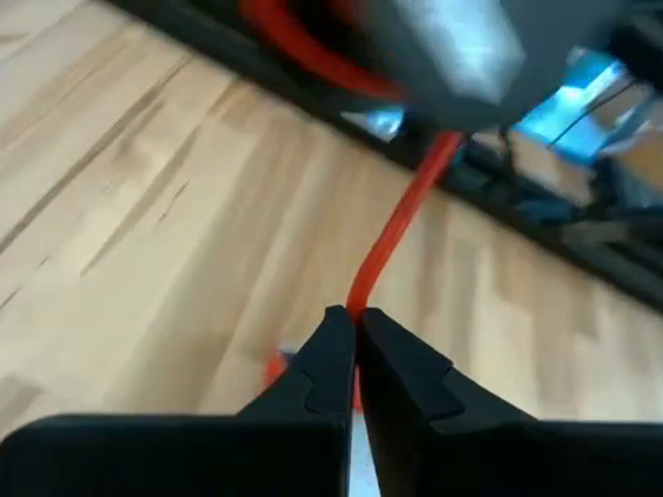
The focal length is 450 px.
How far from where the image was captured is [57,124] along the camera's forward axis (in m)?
0.27

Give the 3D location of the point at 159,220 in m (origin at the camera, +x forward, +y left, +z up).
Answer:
(0.269, 0.106, 0.017)

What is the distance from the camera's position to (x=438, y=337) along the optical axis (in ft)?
1.04

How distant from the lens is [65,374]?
202mm

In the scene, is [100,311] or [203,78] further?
[203,78]

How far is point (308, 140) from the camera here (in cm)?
37.1

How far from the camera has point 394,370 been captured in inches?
2.82

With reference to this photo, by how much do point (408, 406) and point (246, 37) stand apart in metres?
0.39

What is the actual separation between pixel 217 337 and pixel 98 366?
0.06m

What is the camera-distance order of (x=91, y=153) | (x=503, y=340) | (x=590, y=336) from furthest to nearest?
(x=590, y=336)
(x=503, y=340)
(x=91, y=153)

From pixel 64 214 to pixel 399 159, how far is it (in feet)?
0.88

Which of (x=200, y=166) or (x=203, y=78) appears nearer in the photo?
(x=200, y=166)

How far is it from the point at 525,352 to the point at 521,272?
80 millimetres

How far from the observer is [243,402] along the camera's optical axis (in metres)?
0.23

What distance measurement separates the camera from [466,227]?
1.314 ft

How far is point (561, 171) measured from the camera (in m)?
0.53

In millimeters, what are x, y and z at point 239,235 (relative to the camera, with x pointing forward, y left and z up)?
(289, 60, 8)

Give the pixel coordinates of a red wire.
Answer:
(359, 289)
